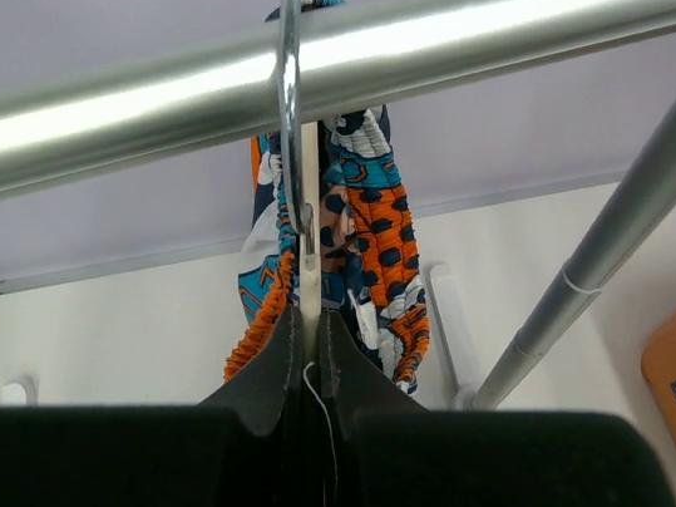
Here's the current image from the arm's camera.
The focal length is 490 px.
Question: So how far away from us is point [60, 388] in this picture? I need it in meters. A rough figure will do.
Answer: 0.60 m

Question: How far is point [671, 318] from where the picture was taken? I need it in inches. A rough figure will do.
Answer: 20 in

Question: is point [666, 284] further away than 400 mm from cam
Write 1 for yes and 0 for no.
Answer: 1

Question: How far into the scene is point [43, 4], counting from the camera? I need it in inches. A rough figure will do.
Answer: 15 in

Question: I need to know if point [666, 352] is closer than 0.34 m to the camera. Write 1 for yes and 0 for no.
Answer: 0

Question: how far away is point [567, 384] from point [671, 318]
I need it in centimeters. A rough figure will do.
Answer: 13 cm

